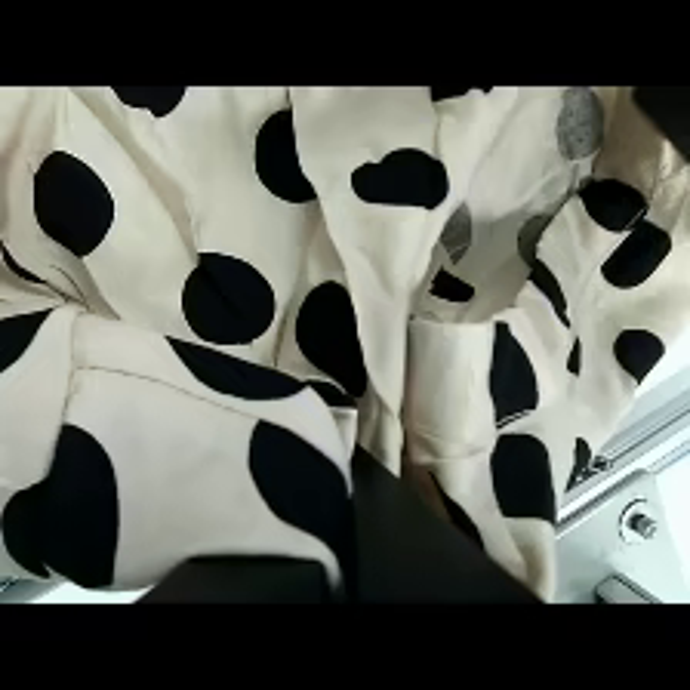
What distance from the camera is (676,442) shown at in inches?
12.16
